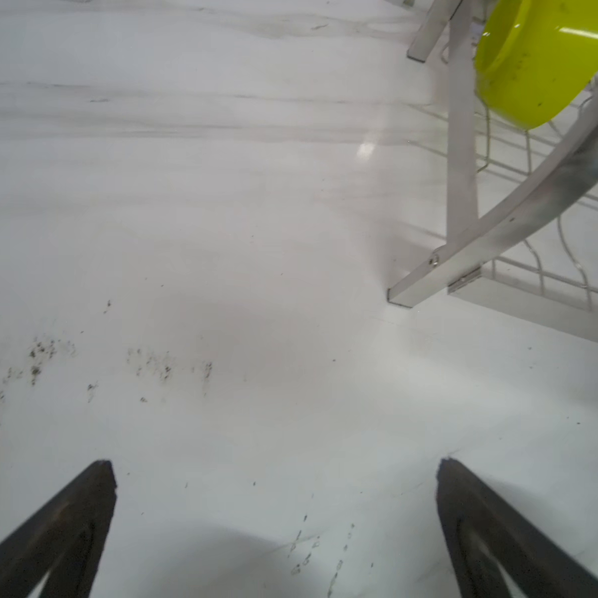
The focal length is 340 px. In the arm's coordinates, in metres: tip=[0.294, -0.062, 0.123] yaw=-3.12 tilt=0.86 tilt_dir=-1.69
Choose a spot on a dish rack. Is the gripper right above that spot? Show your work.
Dish rack: at (588, 188)
Where the gripper would land: (241, 458)
Offset right in the image ≈ 0.125 m
Offset up in the image ≈ 0.097 m
Image right, in the arm's axes = (cos(yaw), sin(yaw)) = (cos(-3.12), sin(-3.12)) = (-1.000, -0.022)
Image up, in the arm's axes = (-sin(yaw), cos(yaw)) = (0.022, -1.000)
Move = offset right * image right + offset up * image up = 0.125 * (-1.000, -0.022) + 0.097 * (0.022, -1.000) = (-0.123, -0.100) m
Target = tip + move = (0.294, -0.062) + (-0.123, -0.100) = (0.171, -0.162) m
Length of the move = sqrt((-0.123)^2 + (-0.100)^2) = 0.159 m
Lined up (within 0.02 m)? 0.159 >= 0.02, so no
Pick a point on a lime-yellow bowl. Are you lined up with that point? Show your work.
Lime-yellow bowl: at (545, 44)
Where the gripper would land: (241, 458)
Offset right in the image ≈ 0.183 m
Offset up in the image ≈ 0.234 m
Image right, in the arm's axes = (cos(yaw), sin(yaw)) = (cos(-3.12), sin(-3.12)) = (-1.000, -0.022)
Image up, in the arm's axes = (-sin(yaw), cos(yaw)) = (0.022, -1.000)
Move = offset right * image right + offset up * image up = 0.183 * (-1.000, -0.022) + 0.234 * (0.022, -1.000) = (-0.178, -0.238) m
Target = tip + move = (0.294, -0.062) + (-0.178, -0.238) = (0.116, -0.300) m
Length of the move = sqrt((-0.178)^2 + (-0.238)^2) = 0.297 m
Lined up (within 0.02 m)? 0.297 >= 0.02, so no
